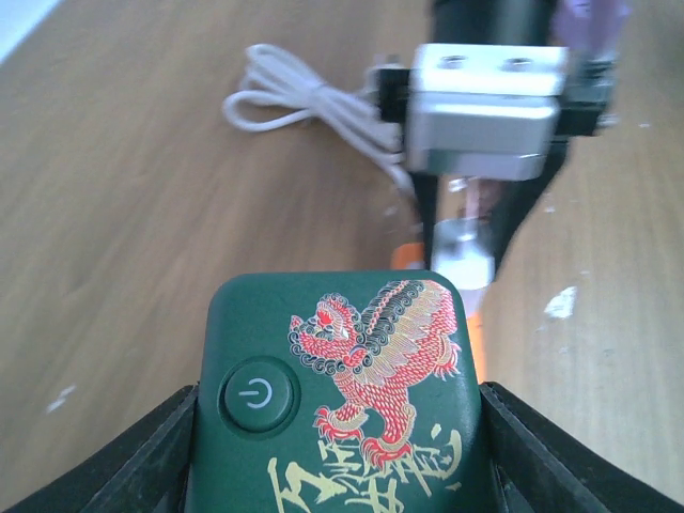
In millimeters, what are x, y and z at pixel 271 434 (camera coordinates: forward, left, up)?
(75, 12, -31)

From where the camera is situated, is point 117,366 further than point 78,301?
No

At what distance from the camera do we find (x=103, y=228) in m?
0.331

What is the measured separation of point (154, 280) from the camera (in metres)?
0.305

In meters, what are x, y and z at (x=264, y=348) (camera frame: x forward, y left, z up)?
(0.083, 0.015, -0.017)

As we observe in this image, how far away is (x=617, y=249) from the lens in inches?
11.63

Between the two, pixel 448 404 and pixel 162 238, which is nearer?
pixel 448 404

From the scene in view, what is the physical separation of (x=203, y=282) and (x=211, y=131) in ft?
0.504

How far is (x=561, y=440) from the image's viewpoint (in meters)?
0.070

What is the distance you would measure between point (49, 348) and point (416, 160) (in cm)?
28.0

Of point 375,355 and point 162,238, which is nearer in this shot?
point 375,355

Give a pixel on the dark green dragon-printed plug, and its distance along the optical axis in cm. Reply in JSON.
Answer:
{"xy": [342, 386], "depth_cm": 7.9}

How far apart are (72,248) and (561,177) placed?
38.8cm

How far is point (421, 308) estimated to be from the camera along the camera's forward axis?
3.45 inches

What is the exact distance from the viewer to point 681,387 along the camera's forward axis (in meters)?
0.247

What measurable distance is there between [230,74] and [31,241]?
23.5 cm

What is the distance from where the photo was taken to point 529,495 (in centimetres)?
7.4

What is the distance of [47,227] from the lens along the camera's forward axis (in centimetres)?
33.4
